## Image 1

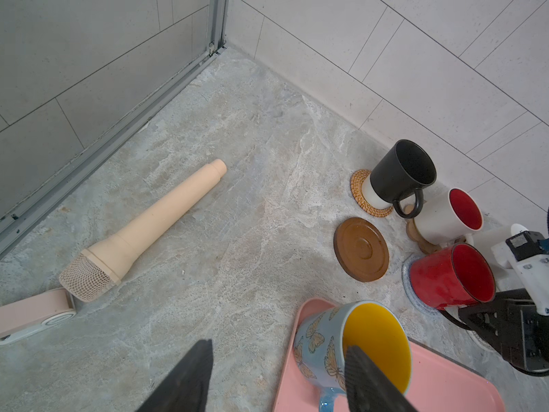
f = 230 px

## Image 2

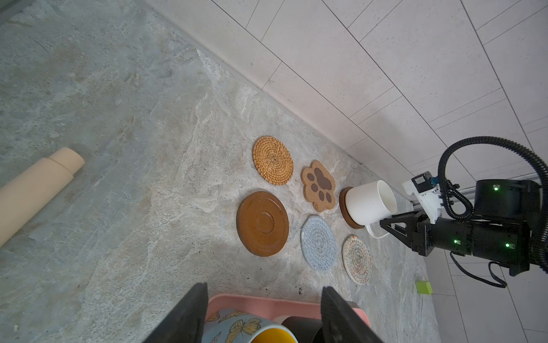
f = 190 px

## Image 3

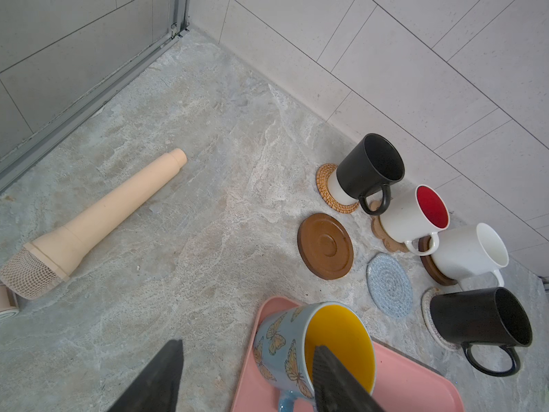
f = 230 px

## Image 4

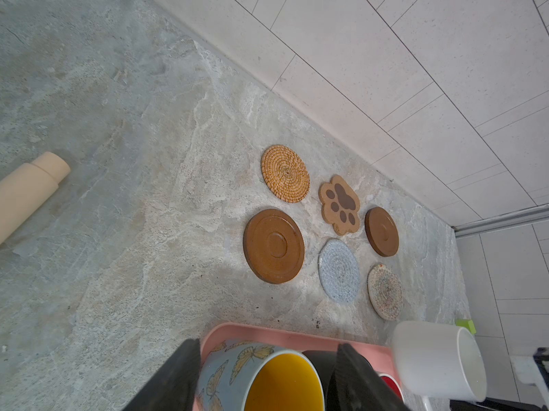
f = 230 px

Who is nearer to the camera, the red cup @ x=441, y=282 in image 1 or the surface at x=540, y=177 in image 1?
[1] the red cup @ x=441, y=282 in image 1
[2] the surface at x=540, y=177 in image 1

1

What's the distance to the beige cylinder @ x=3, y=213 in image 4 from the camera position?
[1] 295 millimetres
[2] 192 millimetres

2

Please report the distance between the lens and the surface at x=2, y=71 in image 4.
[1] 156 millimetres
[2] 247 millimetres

2

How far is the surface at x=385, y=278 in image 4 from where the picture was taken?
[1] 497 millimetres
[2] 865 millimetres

1

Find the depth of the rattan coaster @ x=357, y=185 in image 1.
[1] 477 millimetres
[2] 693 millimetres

1

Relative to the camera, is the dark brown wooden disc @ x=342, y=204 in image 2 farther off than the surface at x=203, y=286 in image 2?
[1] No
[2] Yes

2

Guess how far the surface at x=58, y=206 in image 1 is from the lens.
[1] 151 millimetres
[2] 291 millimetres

2

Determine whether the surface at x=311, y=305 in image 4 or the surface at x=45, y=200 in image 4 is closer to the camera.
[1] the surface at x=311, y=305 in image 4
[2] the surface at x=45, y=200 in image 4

2

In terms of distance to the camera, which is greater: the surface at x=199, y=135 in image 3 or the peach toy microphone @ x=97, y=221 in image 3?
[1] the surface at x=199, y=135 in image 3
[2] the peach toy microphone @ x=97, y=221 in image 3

1

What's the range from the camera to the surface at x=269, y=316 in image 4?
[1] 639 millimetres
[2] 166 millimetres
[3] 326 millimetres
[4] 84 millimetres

3

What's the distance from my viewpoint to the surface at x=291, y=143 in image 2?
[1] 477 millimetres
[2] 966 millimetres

1

